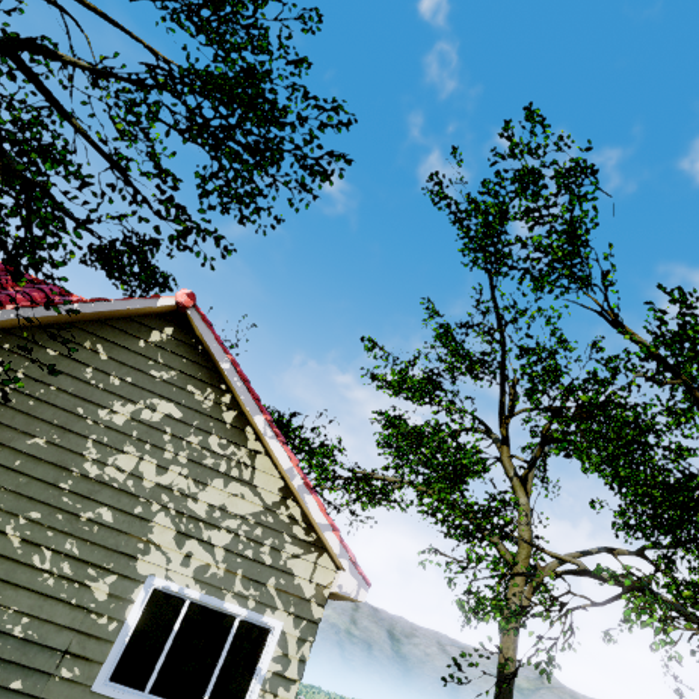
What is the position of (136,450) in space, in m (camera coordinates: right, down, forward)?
(-3.17, 1.54, 7.35)

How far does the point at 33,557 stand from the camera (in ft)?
21.1

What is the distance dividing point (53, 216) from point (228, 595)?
5.99m

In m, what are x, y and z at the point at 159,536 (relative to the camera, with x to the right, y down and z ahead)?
(-2.70, 2.70, 6.94)

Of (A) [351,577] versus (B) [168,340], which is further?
(B) [168,340]

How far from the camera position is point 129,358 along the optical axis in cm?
793

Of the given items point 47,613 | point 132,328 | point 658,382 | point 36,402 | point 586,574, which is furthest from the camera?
point 586,574

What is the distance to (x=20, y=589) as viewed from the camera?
6.27 m

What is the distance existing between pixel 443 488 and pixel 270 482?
35.3 ft

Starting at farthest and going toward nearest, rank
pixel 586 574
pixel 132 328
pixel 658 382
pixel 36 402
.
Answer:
1. pixel 586 574
2. pixel 658 382
3. pixel 132 328
4. pixel 36 402

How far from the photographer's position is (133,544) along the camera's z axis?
6.81 metres

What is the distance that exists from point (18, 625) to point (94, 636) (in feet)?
2.88

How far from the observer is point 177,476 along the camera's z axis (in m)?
7.35

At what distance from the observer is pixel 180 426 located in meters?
7.68

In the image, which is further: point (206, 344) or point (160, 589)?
point (206, 344)

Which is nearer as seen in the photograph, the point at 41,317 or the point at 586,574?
the point at 41,317

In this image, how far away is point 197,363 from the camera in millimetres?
8215

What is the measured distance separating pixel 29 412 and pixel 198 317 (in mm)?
2752

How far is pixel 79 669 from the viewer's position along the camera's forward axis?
19.9 feet

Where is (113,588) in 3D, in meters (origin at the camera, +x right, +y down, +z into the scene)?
(-3.15, 3.22, 6.52)

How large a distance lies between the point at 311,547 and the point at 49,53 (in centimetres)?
735

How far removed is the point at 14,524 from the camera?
258 inches

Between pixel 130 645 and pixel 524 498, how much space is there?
976 inches
